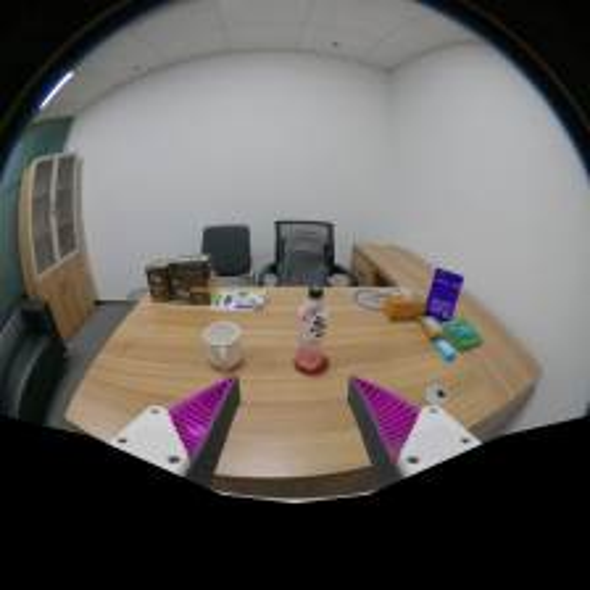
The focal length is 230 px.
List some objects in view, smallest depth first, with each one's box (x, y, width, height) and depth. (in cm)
- clear plastic bottle: [295, 284, 34, 90]; 46.6 cm
- red round coaster: [292, 356, 37, 21]; 55.2 cm
- white mug: [203, 321, 39, 50]; 56.6 cm
- blue small box: [435, 340, 21, 21]; 59.3 cm
- green packet: [443, 319, 39, 31]; 62.6 cm
- purple pouch: [424, 269, 40, 52]; 71.7 cm
- orange cardboard box: [382, 295, 45, 26]; 72.5 cm
- dark brown box: [145, 258, 29, 45]; 72.8 cm
- dark brown box: [171, 255, 42, 32]; 72.9 cm
- dark brown box: [171, 274, 45, 32]; 76.6 cm
- wooden cabinet: [350, 245, 45, 42]; 144.9 cm
- black mesh office chair: [258, 221, 100, 66]; 150.3 cm
- black mesh office chair: [200, 224, 55, 60]; 165.1 cm

